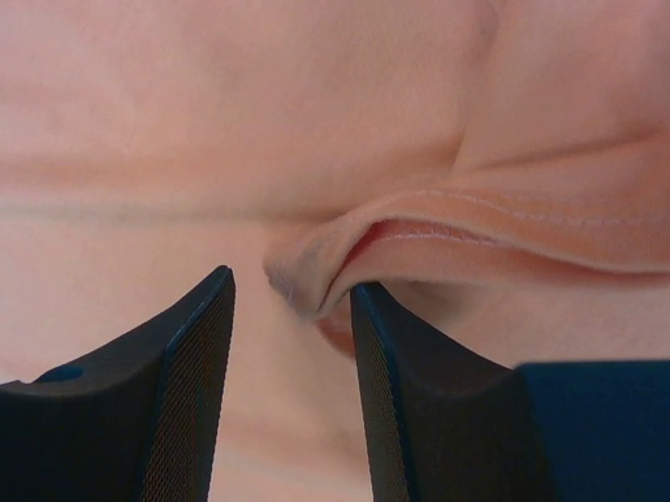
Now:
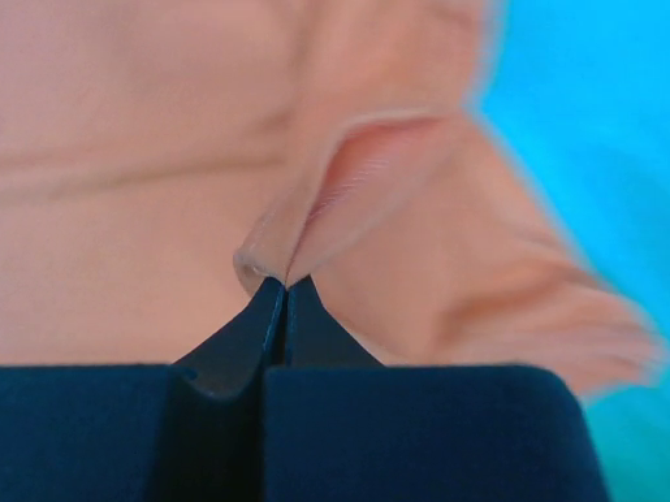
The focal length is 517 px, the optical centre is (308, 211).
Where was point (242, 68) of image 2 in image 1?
[388, 61]
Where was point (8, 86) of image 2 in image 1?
[67, 73]
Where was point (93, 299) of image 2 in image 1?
hidden
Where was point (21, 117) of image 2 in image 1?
[84, 116]
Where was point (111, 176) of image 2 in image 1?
[191, 206]
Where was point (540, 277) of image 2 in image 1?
out of view
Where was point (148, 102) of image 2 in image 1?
[241, 107]
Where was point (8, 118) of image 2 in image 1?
[70, 116]
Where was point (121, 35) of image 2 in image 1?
[203, 1]
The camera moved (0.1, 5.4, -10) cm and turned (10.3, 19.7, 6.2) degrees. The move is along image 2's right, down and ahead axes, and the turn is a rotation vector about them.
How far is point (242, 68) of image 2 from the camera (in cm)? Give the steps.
In image 1: (388, 61)
Lens distortion: small
Corrected for the turn = (388, 61) rotated by (-10.3, -19.7, -6.2) degrees = (197, 159)
Shift in y = 159 - 68 = 91 px
Pixels from centre = 159 - 211 = -52 px
Depth = (focal length * move down - pixels from centre * move ahead) / shift = (517 * 5.4 - (-52) * (-10)) / 91 = (2791.8 - 520) / 91 = 2271.8 / 91 = 25.0 cm
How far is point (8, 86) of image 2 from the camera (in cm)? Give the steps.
In image 1: (67, 73)
Lens distortion: small
Corrected for the turn = (67, 73) rotated by (-10.3, -19.7, -6.2) degrees = (-203, 190)
Shift in x = -203 - 8 = -211 px
Pixels from centre = -203 - 308 = -511 px
Depth = (focal length * move right - pixels from centre * move ahead) / shift = (517 * 0.1 - (-511) * (-10)) / (-211) = (51.7 - 5110) / (-211) = -5058.3 / (-211) = 24.0 cm
